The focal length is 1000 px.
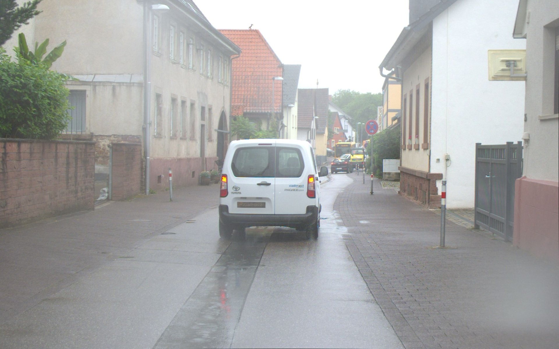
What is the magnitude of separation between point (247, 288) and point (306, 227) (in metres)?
1.51

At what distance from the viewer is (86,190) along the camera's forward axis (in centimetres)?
2220

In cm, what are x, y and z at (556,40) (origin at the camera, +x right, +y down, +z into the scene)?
(403, -188, 1444)

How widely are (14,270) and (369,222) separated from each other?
12.0m

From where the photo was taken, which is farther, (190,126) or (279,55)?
(279,55)

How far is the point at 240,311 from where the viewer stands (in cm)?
1707

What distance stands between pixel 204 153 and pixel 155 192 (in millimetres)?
10337

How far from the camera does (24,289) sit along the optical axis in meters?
10.5

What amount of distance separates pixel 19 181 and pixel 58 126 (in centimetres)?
228

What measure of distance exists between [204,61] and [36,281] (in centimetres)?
3338

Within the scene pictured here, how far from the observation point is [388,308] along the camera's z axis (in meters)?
9.96

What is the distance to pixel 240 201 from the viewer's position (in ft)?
56.3

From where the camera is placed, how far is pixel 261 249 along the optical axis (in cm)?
1716

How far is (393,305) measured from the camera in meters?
10.1

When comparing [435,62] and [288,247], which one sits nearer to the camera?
[288,247]

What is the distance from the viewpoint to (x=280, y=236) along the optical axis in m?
17.2

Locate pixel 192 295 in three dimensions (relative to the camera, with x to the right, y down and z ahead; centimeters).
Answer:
(-93, 134, 1088)

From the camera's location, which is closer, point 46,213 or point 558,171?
point 558,171

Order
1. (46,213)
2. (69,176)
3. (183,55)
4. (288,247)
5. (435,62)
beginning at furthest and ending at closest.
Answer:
(183,55) > (435,62) > (69,176) > (46,213) > (288,247)

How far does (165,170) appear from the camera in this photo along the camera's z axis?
3534 centimetres

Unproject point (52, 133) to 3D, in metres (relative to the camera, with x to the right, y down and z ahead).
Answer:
(-4.33, -0.72, 19.15)

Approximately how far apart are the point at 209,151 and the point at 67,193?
79.8ft

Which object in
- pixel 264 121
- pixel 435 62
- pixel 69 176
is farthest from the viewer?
pixel 264 121
